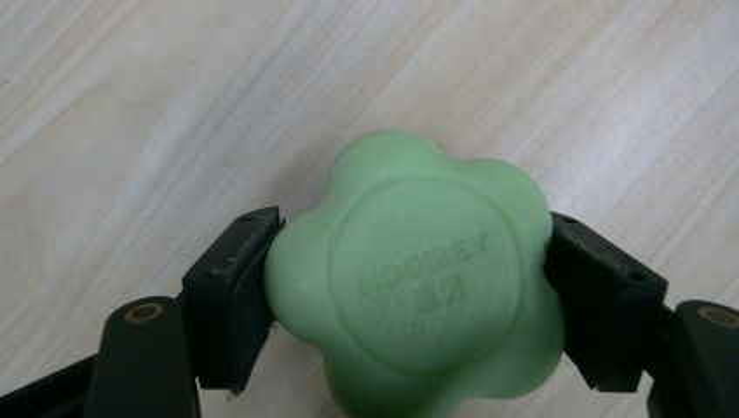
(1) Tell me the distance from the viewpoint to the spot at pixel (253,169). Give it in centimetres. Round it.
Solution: 12 cm
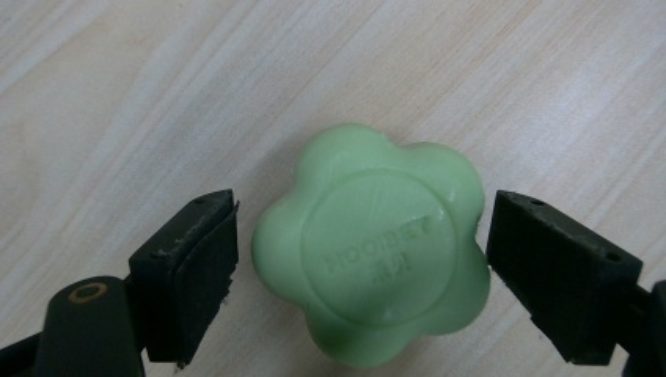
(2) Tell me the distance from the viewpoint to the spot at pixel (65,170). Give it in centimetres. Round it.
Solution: 12 cm
